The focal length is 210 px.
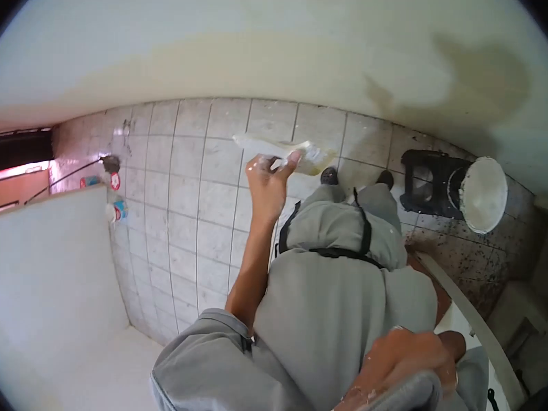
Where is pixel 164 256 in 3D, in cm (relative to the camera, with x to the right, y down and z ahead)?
(-101.0, 46.5, 172.4)

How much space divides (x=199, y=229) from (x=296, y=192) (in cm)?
80.1

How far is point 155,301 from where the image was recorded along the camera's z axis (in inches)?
77.21

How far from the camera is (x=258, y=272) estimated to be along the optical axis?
32.7 centimetres

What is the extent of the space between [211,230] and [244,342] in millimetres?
1354

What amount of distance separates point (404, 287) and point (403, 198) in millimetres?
1070

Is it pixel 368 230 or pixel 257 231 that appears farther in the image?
pixel 368 230

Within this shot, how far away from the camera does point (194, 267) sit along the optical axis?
5.447ft

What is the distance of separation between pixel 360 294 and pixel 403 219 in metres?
1.164

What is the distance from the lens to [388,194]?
2.316 feet

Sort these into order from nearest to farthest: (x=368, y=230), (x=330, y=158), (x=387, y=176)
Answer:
(x=330, y=158) < (x=368, y=230) < (x=387, y=176)

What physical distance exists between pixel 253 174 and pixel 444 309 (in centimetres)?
96.8

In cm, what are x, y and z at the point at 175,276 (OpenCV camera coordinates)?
(-93.4, 66.4, 175.7)

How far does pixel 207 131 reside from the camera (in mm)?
1367

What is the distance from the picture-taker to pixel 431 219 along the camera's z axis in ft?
3.690

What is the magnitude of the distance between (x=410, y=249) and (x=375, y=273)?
3.815 feet

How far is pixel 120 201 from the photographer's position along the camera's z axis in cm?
169.6

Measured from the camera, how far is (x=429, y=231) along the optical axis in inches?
44.49

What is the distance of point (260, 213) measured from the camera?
0.297 m

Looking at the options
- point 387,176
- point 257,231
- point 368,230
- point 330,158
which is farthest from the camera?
point 387,176

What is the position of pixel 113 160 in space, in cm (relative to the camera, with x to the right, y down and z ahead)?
(-158.9, -46.4, 162.5)

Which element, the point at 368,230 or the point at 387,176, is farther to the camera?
the point at 387,176
